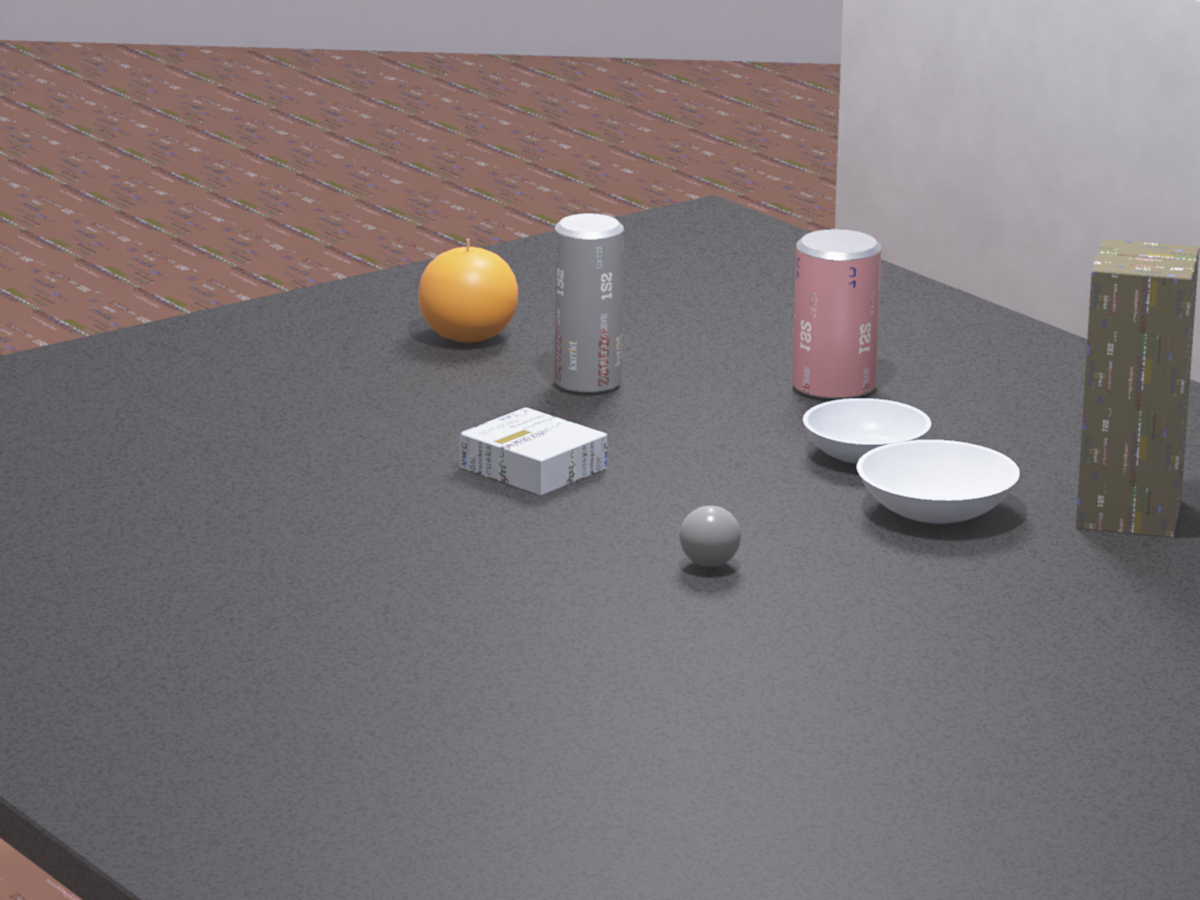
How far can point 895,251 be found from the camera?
11.507 feet

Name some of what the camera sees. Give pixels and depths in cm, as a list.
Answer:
- bowl (937,479): 277.6 cm

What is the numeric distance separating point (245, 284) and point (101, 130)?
0.816m

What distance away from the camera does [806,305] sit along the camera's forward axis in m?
2.929

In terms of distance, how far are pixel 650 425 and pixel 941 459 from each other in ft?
0.798

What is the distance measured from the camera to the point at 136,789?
230.8 cm

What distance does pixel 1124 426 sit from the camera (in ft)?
8.782

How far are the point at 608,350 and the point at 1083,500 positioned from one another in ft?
1.417

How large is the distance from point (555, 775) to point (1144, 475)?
57.6cm

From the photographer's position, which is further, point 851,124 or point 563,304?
point 851,124

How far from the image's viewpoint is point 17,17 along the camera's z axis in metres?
6.583

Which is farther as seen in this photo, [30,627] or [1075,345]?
[1075,345]

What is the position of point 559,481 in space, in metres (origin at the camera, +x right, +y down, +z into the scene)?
(-0.030, 0.023, 2.772)

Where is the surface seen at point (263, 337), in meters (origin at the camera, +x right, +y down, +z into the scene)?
(-0.274, -0.092, 3.073)

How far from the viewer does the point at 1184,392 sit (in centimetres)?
267.2

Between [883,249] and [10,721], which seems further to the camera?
[883,249]

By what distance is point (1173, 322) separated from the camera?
264.1 cm

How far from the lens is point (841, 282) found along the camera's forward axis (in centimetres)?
291.0
